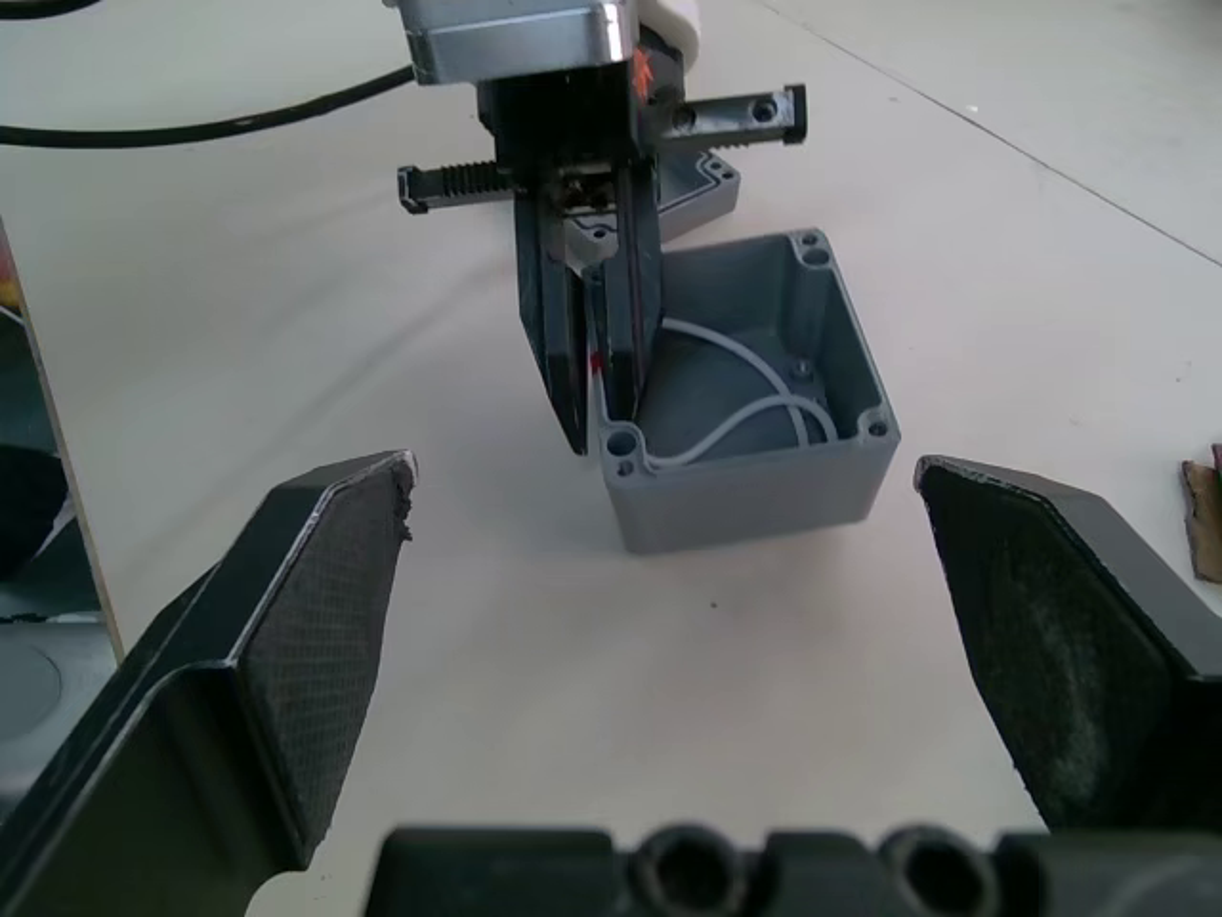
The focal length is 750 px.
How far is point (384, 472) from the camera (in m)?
0.092
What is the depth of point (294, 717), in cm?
6.7
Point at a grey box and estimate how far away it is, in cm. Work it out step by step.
Location: (770, 291)
Endpoints: (718, 248), (764, 536)
Apparent size = sqrt((764 - 718)^2 + (536 - 248)^2) = 292 px
Actual size ≈ 8.2 cm
Depth = focal length * actual size / apparent size = 750 * 8.2 / 292 = 21.1 cm
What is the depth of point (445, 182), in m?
0.212
